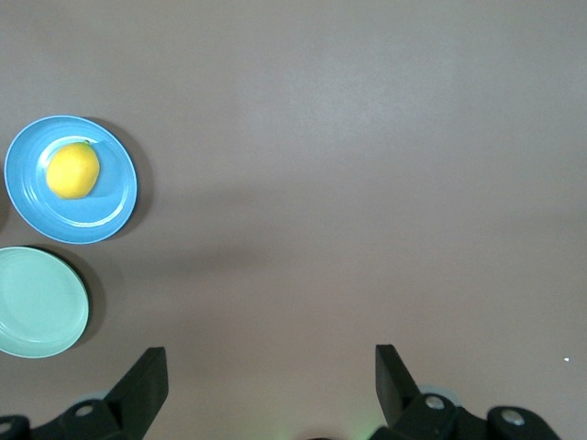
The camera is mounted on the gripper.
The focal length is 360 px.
distance from camera to the spot at 561,294? Answer in cm. Write numbers in words.
Sixty-three centimetres
How far into the scene is the spot at 340,250, counting from the camera? Answer in cm. Write numbers in words.
Sixty-one centimetres
Camera-to-spot at 186,28 range? Answer in cm. Write numbers in words.
Fifty-three centimetres
what depth is the spot at 149,133 at
Answer in cm. Write numbers in words.
Fifty-six centimetres
Does the spot at 318,287 appear closer to the camera than the spot at 245,35 in this picture? Reply YES or NO.
NO
distance camera the spot at 501,86
Answer in cm. Write numbers in words.
Fifty-five centimetres
In the actual world, the spot at 340,250 is how far from the spot at 186,28? Answer in cm. Write numbers in words.
Forty-two centimetres
